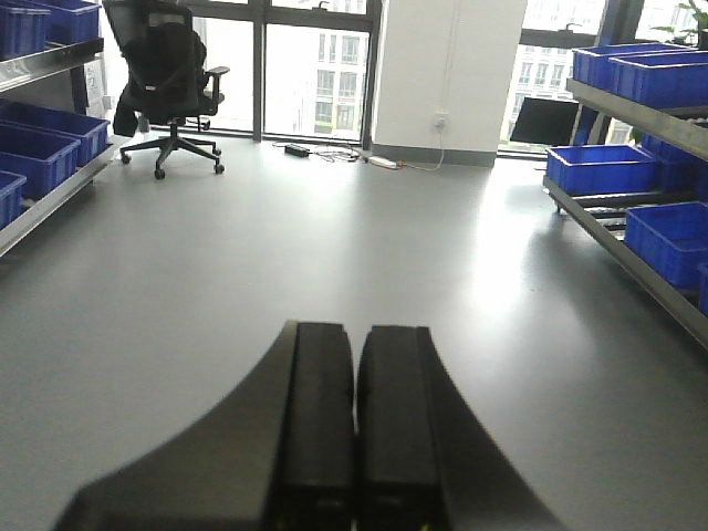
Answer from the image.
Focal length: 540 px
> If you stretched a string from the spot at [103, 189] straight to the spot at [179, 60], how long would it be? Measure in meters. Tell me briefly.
The distance is about 0.82 m.
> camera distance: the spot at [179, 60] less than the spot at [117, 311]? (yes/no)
No.
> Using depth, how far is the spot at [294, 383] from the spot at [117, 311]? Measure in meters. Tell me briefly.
They're about 1.92 m apart.
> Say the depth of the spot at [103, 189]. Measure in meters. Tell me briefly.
Somewhere near 2.82 m.
